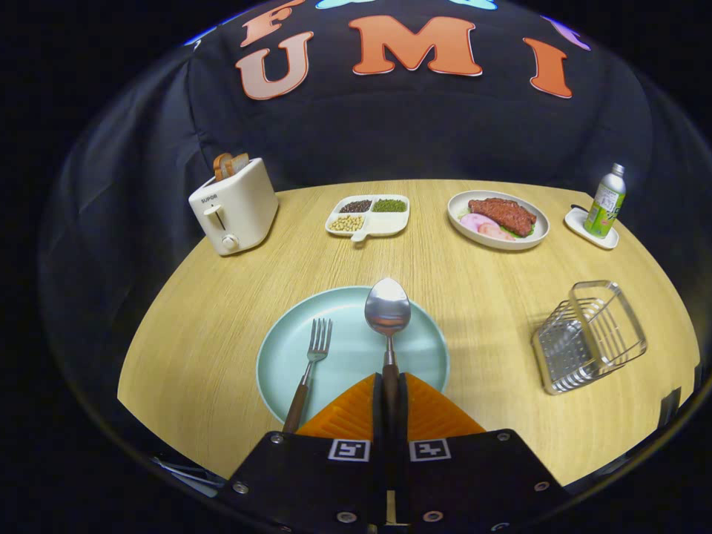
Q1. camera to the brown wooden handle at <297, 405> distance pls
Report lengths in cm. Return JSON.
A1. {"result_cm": 18.3}

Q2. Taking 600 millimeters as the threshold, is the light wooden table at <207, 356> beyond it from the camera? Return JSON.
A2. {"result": false}

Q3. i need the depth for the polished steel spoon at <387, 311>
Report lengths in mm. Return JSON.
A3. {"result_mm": 179}

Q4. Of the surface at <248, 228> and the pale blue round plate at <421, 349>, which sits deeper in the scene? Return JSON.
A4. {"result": "surface at <248, 228>"}

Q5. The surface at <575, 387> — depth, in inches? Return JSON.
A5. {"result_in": 5.3}

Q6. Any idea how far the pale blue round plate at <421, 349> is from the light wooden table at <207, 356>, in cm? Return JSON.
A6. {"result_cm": 29.8}

